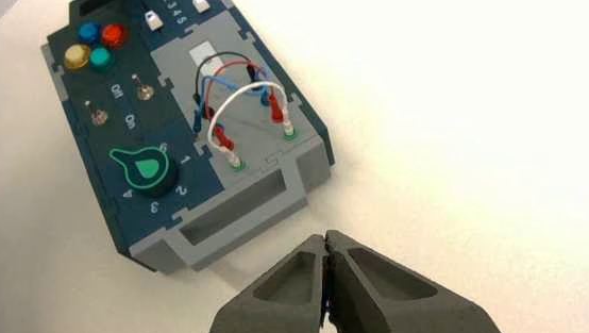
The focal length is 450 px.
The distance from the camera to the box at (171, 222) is 40.4 centimetres.
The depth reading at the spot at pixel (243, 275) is 46.0 centimetres.
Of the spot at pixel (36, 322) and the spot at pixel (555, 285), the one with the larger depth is the spot at pixel (36, 322).
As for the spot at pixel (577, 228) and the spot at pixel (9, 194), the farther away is the spot at pixel (9, 194).
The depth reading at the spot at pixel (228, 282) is 45.9 centimetres.
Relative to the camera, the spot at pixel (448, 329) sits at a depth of 7.6 centimetres.
